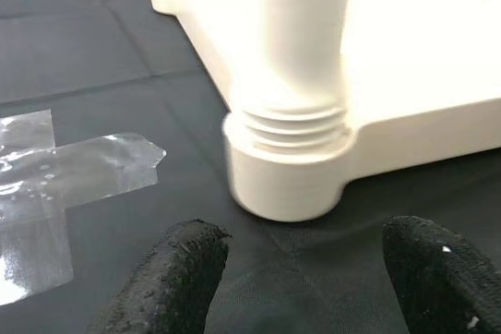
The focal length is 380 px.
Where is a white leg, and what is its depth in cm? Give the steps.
Pixel: (291, 140)
Opposite edges: (232, 100), (345, 100)
Size in pixels = 345 − 232 = 113 px
Actual size ≈ 4.3 cm
Distance = focal length × actual size ÷ size in pixels = 380 × 4.3 ÷ 113 = 14.5 cm
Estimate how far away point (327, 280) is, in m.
0.153
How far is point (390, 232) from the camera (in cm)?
10.0
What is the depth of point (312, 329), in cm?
13.8
